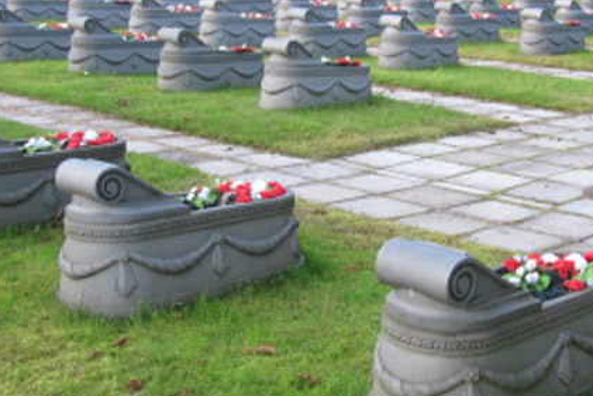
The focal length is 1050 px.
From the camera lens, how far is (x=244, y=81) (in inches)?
561

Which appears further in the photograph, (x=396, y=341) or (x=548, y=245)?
(x=548, y=245)

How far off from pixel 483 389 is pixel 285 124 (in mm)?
7440

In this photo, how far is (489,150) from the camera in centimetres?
1035

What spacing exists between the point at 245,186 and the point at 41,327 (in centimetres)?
144

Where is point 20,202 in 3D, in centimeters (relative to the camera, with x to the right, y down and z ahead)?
(-186, 2, 741)

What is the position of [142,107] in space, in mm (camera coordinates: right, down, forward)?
(-1770, -1055, 12497)

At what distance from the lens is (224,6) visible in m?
21.4

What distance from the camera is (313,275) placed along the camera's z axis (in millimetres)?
6377

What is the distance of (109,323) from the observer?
5.62 metres

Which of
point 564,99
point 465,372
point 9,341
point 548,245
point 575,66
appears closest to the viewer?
point 465,372

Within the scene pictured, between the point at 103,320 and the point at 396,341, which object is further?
the point at 103,320

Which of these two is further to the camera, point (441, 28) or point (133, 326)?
point (441, 28)

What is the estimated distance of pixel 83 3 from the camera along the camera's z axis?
21.7 metres

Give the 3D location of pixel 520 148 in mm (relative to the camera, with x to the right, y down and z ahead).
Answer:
(2254, -495, 10437)

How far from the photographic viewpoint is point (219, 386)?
4778 mm

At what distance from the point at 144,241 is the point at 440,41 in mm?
11366

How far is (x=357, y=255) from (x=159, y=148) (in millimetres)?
4179

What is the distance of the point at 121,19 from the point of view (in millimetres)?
21593

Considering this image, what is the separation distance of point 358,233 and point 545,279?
281 cm

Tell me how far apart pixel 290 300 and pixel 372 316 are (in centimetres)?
53

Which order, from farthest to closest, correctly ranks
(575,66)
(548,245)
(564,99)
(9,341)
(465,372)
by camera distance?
(575,66) → (564,99) → (548,245) → (9,341) → (465,372)

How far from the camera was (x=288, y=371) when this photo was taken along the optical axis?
492cm
